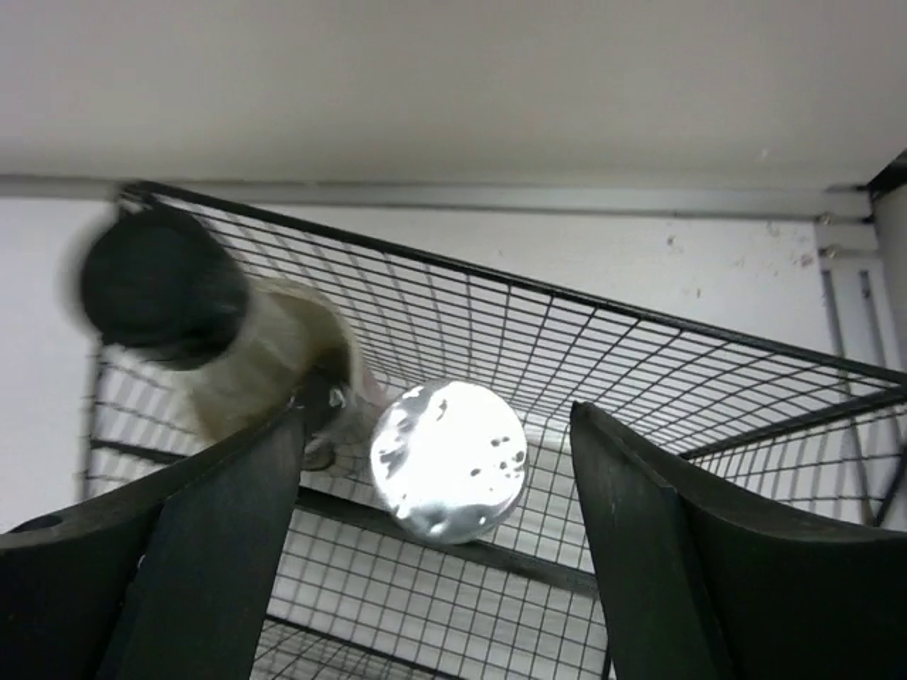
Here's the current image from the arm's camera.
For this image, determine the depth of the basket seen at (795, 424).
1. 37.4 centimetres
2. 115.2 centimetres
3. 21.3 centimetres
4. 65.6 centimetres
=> 3. 21.3 centimetres
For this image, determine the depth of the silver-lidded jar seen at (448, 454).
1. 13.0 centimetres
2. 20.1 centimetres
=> 2. 20.1 centimetres
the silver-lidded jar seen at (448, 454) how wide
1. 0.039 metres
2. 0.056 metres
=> 2. 0.056 metres
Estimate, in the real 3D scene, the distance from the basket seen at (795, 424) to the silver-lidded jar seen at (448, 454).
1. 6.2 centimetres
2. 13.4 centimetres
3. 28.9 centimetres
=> 2. 13.4 centimetres
